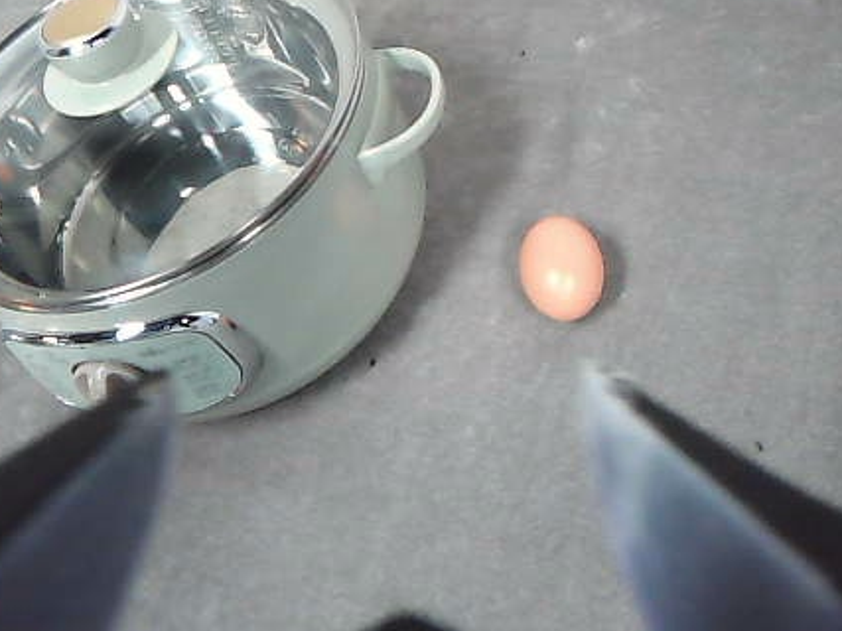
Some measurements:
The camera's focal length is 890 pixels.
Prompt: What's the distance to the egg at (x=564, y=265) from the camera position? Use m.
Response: 0.443 meters.

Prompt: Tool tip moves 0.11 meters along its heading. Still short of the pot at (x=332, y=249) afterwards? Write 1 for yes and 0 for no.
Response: 1

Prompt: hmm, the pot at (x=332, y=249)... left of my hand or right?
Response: I'd say left.

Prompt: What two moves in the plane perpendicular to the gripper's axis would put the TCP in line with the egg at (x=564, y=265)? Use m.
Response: The gripper should go 0.085 meters right and 0.110 meters down.

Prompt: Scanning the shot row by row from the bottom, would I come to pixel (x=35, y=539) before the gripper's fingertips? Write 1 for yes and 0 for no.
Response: 1.

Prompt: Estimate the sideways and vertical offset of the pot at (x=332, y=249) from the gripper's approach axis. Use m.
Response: To line the gripper up with the pot at (x=332, y=249) in its own frame, it should move 0.029 meters left and 0.091 meters down.

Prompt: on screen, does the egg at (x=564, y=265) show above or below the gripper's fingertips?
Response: The egg at (x=564, y=265) appears above the gripper's fingertips in the photo.

